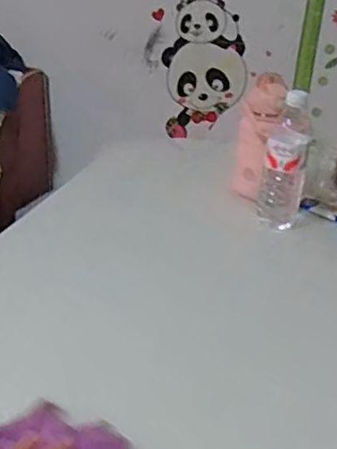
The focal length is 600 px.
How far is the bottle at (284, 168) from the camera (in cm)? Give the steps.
Endpoints: (297, 89), (274, 228)
Actual span: about 22.9 cm
Span in the image = sqrt((297 - 274)^2 + (228 - 89)^2) = 141 px
Depth = focal length * actual span / span in the image = 600 * 22.9 / 141 = 97.4 cm
